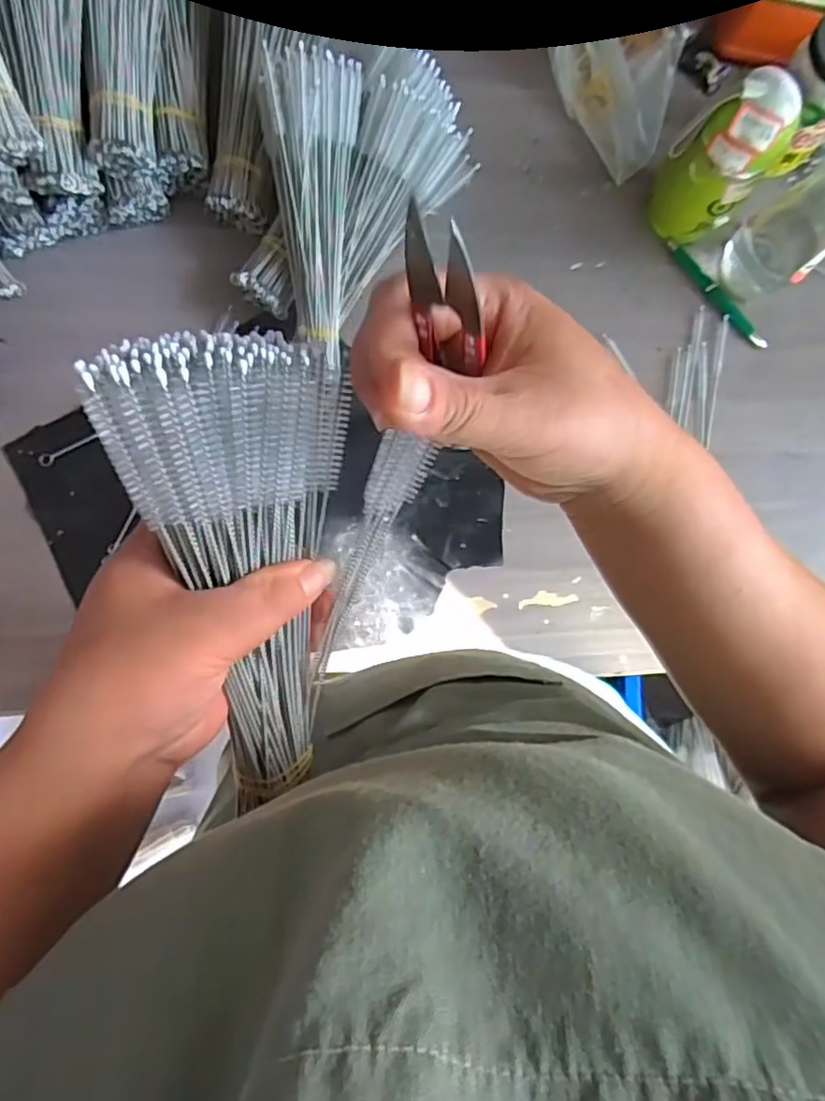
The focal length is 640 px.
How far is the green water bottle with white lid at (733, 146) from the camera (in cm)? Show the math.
Edge pixels: (792, 76), (657, 236)
Actual span ≈ 17.4 cm
Span in pixels = √((792 − 657)² + (236 − 76)²) = 209 px
Depth = focal length × actual span / span in pixels = 640 × 17.4 / 209 = 53.3 cm
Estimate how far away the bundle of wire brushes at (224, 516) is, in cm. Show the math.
Edge pixels: (121, 341), (292, 787)
Actual span ≈ 19.3 cm
Span in pixels = √((292 − 121)² + (787 − 341)²) = 478 px
Depth = focal length × actual span / span in pixels = 640 × 19.3 / 478 = 25.8 cm
